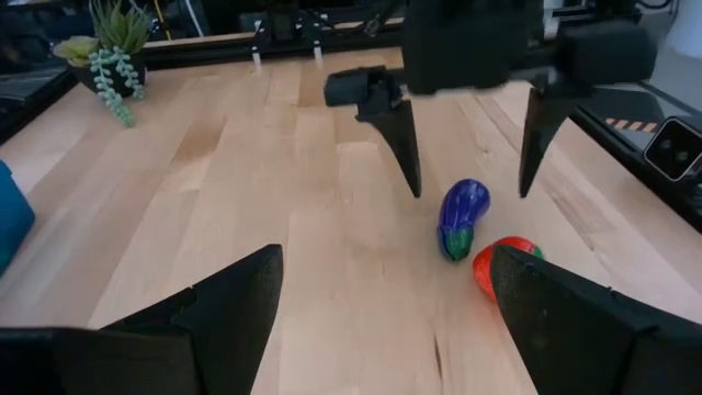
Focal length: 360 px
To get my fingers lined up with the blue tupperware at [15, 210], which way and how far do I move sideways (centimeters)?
left: 31.5
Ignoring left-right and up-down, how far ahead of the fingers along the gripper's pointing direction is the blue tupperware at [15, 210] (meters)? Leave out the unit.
0.196
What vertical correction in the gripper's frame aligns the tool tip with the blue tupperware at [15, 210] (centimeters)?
down: 6.0
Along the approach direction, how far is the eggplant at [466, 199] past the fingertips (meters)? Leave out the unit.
0.168
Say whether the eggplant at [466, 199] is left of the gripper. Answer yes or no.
No
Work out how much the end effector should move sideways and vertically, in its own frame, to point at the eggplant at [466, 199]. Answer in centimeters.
right: 7.8, down: 3.9
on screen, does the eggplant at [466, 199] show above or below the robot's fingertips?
Above
